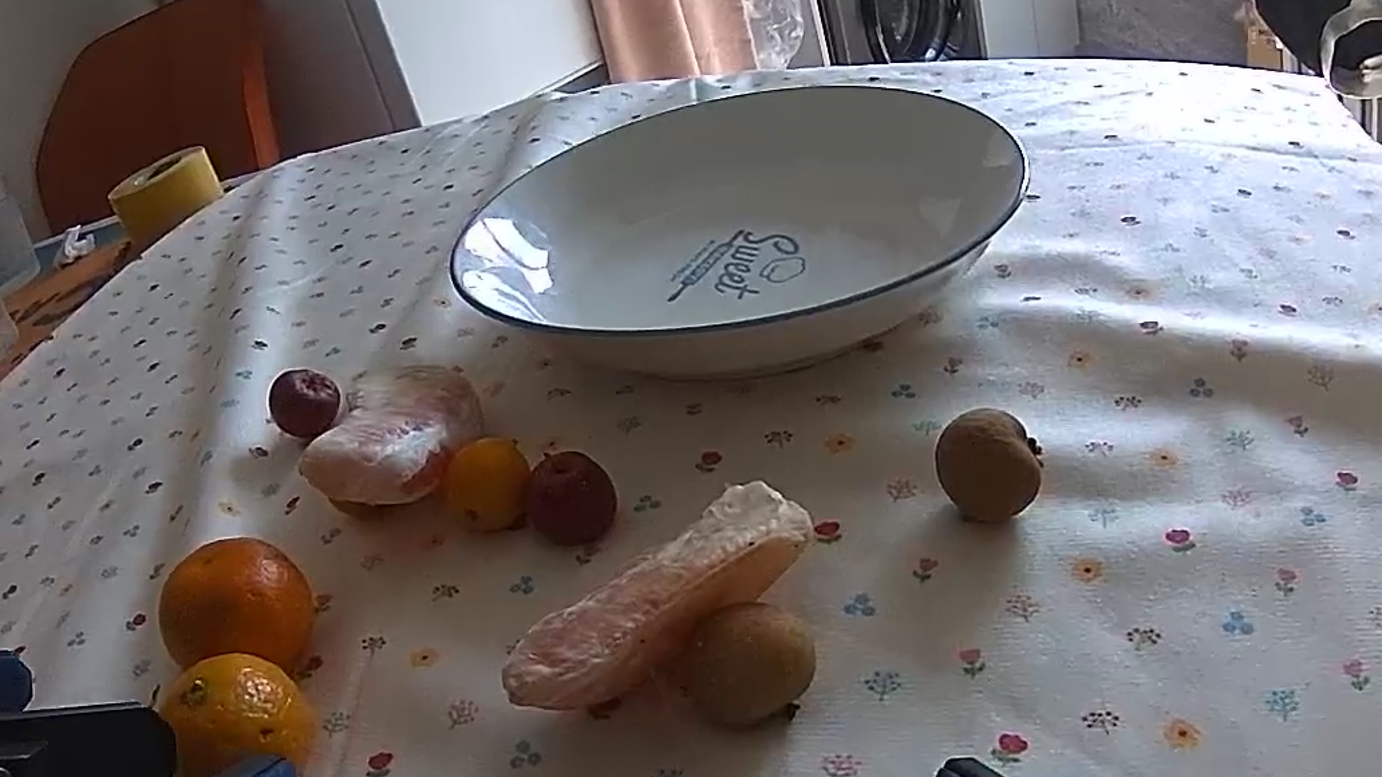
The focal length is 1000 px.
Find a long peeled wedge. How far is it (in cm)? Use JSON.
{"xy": [592, 651], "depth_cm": 20.0}
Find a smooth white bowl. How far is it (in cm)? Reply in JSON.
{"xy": [749, 233], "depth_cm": 38.1}
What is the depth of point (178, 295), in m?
0.538
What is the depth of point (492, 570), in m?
0.275
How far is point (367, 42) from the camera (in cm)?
107.3
